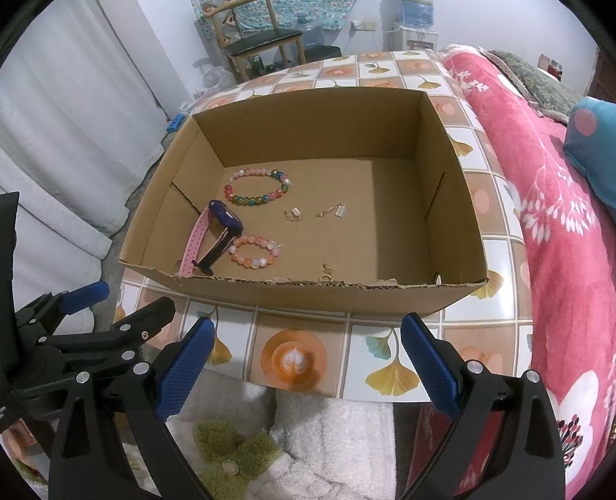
in the picture how much farther away point [339, 68] is than point [292, 370]
24.9 cm.
Please tell me whether point [197, 154] or point [300, 97] is farther from the camera.
Point [197, 154].
Find the real distance, not the image one, between point [197, 154] and point [114, 363].
29.6 cm.
Checking: how far is point [156, 220] from my camera right now?
22.4 cm.
Say the depth of point [114, 363].
6.1 cm.
In this picture, how far from the camera is point [344, 95]?
23.2 cm.
